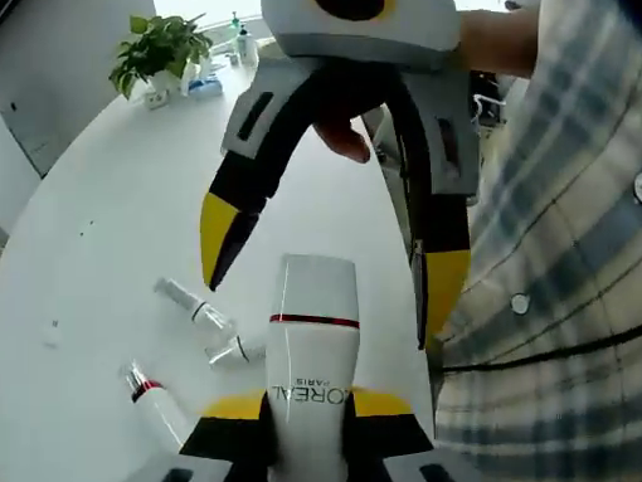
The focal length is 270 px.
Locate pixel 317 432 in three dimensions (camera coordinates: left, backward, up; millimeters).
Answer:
(0, -79, -69)

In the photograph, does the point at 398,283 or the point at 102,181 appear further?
the point at 102,181

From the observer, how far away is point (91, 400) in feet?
0.690

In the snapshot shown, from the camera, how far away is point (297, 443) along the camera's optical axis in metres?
0.076

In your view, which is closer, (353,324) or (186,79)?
(353,324)

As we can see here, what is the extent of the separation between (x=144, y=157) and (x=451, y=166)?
2.170ft

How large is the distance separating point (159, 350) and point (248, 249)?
0.181 m

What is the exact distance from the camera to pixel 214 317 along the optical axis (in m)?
0.269

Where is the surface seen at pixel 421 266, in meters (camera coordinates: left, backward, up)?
(-0.043, -0.107, -0.010)

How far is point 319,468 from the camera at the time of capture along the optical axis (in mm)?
71

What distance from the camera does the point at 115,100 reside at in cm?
95.2

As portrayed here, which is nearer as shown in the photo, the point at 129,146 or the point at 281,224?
the point at 281,224

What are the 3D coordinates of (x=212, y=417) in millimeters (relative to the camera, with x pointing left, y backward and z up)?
(37, -72, -61)

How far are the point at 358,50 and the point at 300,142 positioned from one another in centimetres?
42.5

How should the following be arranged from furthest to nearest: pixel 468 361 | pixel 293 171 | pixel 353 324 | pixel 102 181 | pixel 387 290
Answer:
1. pixel 102 181
2. pixel 293 171
3. pixel 387 290
4. pixel 468 361
5. pixel 353 324

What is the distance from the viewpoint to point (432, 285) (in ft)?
0.345

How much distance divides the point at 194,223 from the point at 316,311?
1.127 feet

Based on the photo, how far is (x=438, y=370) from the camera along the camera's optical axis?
0.811 ft

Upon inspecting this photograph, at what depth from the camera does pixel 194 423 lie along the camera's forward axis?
217 millimetres

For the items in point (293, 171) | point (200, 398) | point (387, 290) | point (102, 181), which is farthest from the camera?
point (102, 181)

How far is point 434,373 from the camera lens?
25.3 centimetres

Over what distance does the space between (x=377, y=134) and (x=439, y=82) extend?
0.887 metres

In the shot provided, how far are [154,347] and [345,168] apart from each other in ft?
1.328
